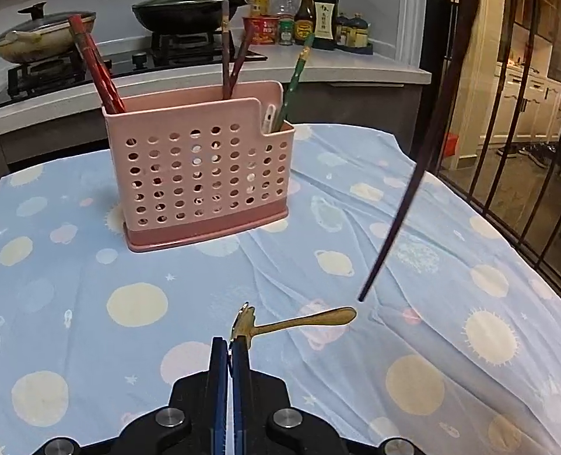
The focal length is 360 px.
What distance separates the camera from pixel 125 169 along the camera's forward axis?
0.296 metres

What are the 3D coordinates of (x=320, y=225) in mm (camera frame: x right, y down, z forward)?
(46, -3, 408)

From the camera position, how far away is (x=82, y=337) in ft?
0.824

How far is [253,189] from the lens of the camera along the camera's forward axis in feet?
1.221

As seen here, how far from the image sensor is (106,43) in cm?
105.8

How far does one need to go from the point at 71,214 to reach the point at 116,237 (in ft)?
0.282

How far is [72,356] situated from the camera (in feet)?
0.771

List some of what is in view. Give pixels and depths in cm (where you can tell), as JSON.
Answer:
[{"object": "gold fork", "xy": [299, 323]}, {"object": "pink caddy", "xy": [200, 167], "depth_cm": 32.4}, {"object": "cloth", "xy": [42, 284], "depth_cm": 29.0}]

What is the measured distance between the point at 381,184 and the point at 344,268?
0.196 m

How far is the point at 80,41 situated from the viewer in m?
0.258

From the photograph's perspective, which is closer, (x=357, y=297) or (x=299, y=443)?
(x=299, y=443)

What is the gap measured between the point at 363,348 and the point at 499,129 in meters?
3.337

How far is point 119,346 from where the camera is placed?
25.1 cm

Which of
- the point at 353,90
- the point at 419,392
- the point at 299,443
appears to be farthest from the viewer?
the point at 353,90

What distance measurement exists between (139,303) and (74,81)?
0.740 m

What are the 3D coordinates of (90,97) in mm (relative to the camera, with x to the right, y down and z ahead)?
(-397, -290, 657)

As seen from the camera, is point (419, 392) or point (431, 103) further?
point (431, 103)

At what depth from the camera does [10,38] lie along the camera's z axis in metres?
0.607
